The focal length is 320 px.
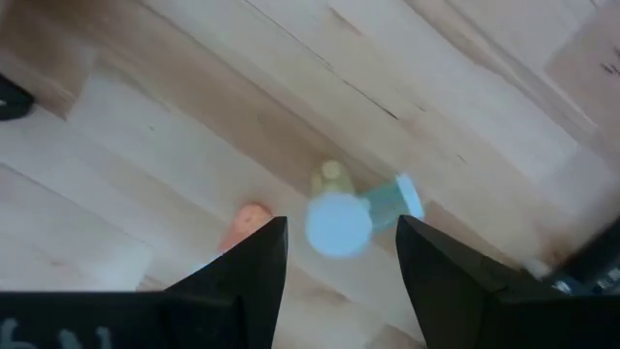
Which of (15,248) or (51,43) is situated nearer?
(51,43)

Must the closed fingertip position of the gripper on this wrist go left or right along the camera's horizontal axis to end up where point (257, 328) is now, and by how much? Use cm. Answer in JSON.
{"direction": "left", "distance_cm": 2.3}

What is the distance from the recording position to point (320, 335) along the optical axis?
8.77 inches

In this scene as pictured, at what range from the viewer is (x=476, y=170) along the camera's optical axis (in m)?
0.18

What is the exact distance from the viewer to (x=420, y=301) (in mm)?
87

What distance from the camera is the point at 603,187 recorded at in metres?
0.18

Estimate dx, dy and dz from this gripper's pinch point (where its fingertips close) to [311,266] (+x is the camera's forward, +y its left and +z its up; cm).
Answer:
(9.3, 1.2, -3.9)

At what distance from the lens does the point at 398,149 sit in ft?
0.58

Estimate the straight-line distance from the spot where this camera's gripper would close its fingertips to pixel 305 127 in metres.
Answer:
0.08

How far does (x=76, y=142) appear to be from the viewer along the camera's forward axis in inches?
6.85

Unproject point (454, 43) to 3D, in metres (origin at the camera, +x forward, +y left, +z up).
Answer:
(0.158, -0.071, 0.067)

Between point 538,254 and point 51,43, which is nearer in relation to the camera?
point 51,43

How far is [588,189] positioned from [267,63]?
199 millimetres

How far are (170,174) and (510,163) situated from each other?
19.5cm

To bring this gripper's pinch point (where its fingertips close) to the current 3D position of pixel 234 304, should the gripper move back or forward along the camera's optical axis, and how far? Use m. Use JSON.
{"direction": "back", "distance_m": 0.052}

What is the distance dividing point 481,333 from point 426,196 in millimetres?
132

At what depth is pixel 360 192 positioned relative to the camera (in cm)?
18.5

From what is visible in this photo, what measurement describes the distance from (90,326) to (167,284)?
0.19 meters

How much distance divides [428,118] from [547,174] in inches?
3.17

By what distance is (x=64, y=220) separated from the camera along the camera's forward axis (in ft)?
0.62

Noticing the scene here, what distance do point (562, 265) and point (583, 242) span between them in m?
0.02

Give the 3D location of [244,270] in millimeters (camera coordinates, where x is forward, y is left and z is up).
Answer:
(67, 15, -20)

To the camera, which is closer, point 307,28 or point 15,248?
point 307,28

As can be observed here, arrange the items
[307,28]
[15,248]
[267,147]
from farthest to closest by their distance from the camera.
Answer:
1. [15,248]
2. [267,147]
3. [307,28]

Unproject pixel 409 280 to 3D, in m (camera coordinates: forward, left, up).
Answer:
(0.094, -0.028, -0.031)

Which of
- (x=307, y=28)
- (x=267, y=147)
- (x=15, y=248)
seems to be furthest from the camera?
(x=15, y=248)

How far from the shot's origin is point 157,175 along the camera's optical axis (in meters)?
0.18
